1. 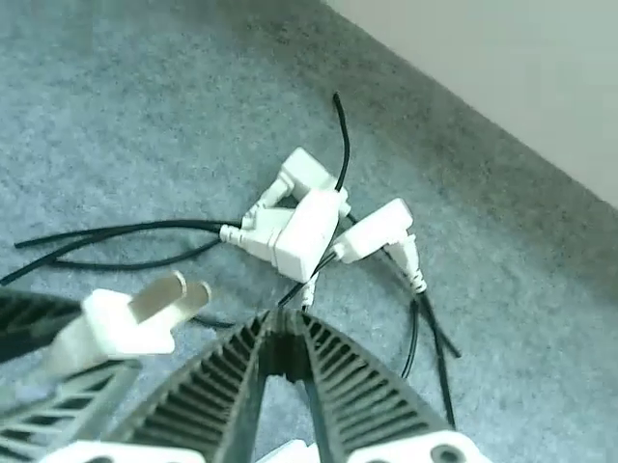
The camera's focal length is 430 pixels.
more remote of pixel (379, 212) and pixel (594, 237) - Pixel (594, 237).
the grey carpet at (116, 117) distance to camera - 29.5 cm.
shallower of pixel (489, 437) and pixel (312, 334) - Pixel (312, 334).
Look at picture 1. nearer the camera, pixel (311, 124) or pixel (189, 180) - Pixel (189, 180).
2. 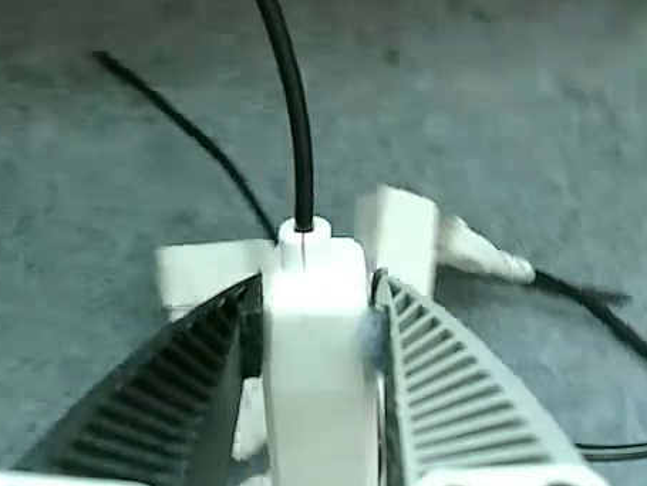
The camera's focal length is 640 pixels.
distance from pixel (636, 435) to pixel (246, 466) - 14.8 cm.
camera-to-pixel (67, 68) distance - 25.0 cm.
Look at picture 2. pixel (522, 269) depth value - 24.9 cm.
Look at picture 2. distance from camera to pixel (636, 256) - 27.0 cm.
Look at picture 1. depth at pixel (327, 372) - 9.6 cm.
